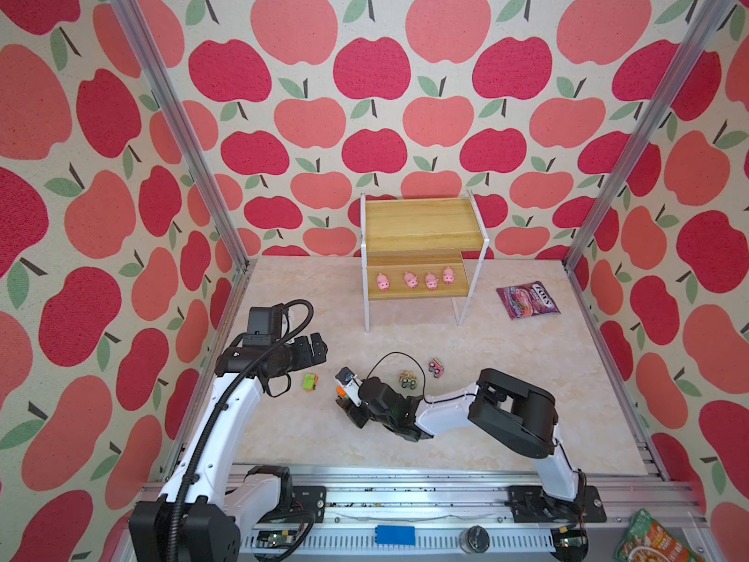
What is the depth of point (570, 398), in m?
0.91
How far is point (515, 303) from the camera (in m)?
1.08
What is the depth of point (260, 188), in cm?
104.9
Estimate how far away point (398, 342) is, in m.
1.02
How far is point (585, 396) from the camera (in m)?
0.92
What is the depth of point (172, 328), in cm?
87.6
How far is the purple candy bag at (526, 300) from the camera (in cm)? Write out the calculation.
Actual size ≈ 15.8 cm
Endpoints: (501, 303), (551, 296)
Size in the image = √((551 - 501)² + (303 - 296)²) = 50 px
Focal length ≈ 340 px
Distance from the camera = focal length · actual size / size in the image = 340 · 15.8 / 50 = 107.4 cm
